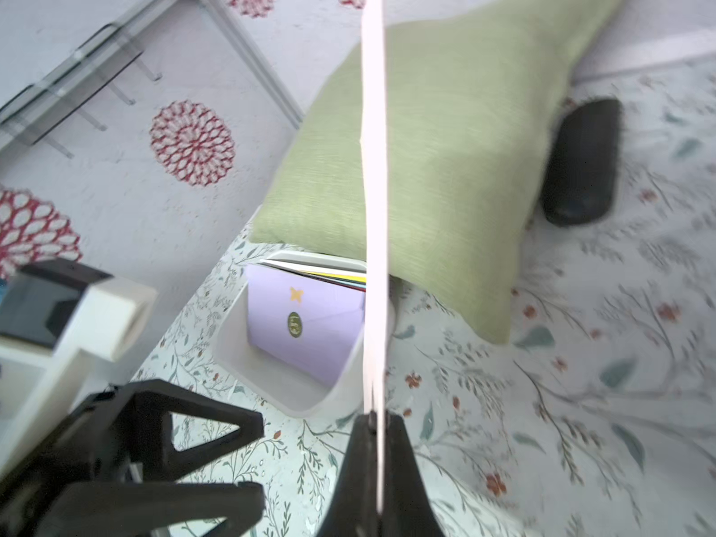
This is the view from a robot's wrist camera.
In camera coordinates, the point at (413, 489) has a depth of 66 millimetres.
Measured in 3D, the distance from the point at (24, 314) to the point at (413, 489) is 170 millimetres.
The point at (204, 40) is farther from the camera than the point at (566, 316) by 421 millimetres.
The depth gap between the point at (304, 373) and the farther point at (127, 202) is 262 millimetres.
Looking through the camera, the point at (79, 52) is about 538 millimetres away.
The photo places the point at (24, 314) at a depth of 137 millimetres.
